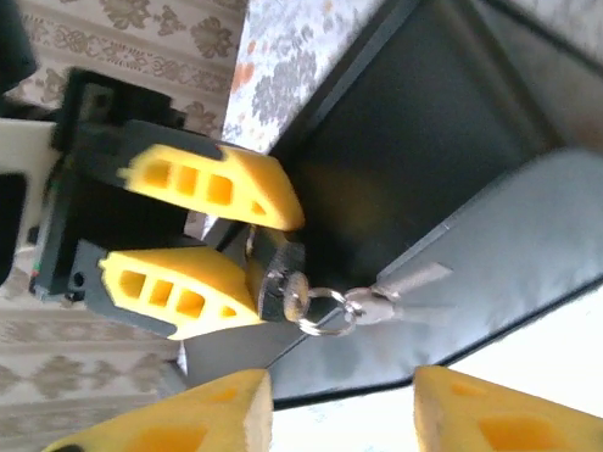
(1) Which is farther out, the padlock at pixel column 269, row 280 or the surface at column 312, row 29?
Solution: The surface at column 312, row 29 lies farther out.
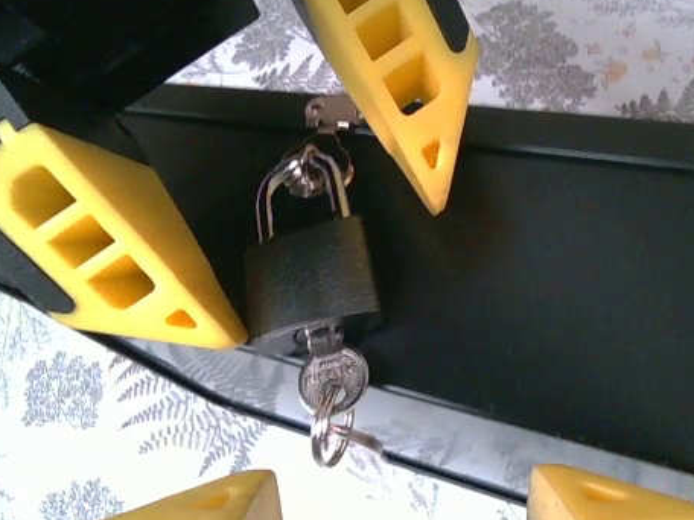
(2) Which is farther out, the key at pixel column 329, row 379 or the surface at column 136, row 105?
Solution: The surface at column 136, row 105 lies farther out.
